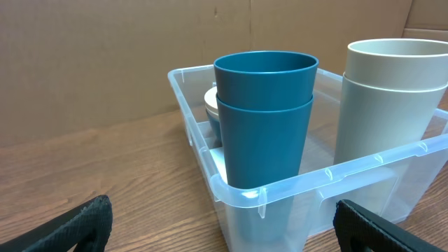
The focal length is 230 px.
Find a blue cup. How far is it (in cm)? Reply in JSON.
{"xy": [264, 78], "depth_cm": 15.8}
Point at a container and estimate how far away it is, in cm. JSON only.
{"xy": [399, 171], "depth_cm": 21.7}
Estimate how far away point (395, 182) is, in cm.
22.8
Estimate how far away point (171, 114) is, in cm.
60.5
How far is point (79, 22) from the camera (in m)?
0.459
